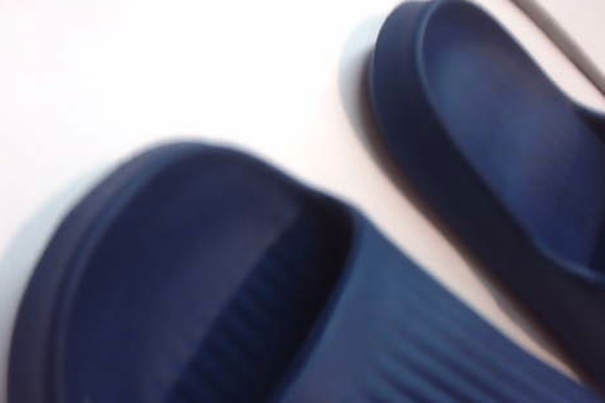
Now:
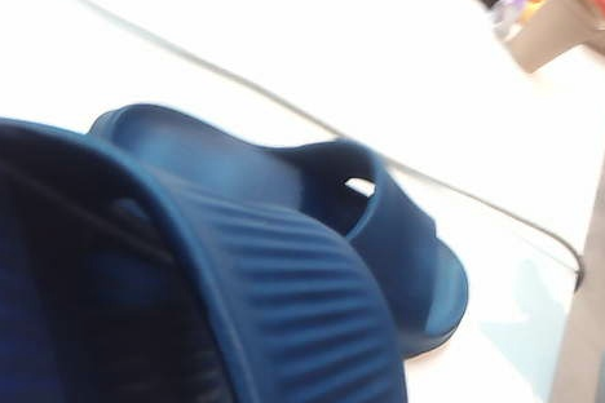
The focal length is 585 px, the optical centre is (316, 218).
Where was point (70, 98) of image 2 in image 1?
out of view
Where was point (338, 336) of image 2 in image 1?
moved
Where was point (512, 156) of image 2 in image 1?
out of view
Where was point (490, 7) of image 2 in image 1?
out of view
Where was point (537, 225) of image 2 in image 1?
out of view
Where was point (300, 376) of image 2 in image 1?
moved
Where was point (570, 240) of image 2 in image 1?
out of view
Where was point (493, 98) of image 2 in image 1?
out of view
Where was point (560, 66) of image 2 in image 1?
out of view
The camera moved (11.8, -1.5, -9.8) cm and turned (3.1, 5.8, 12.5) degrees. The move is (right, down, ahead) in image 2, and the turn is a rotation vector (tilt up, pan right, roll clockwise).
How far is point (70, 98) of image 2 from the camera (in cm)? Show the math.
Same point in image 1: out of view, so can't triangulate
Estimated depth ~ 36.3 cm
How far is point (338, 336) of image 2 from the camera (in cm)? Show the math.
Same point in image 1: it moved, so can't triangulate
Estimated depth ~ 13.0 cm
